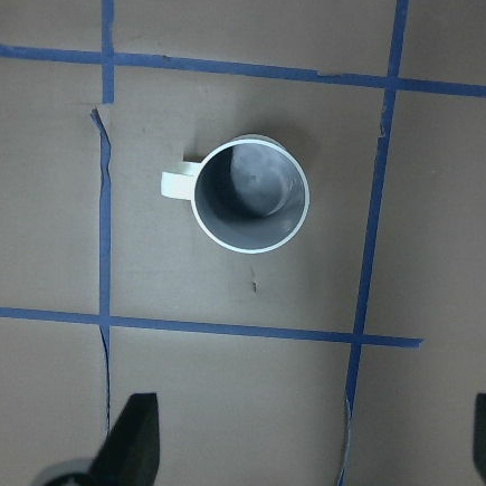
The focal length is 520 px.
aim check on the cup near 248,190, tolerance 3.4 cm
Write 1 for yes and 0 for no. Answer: 0
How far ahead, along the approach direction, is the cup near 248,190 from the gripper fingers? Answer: 0.310 m
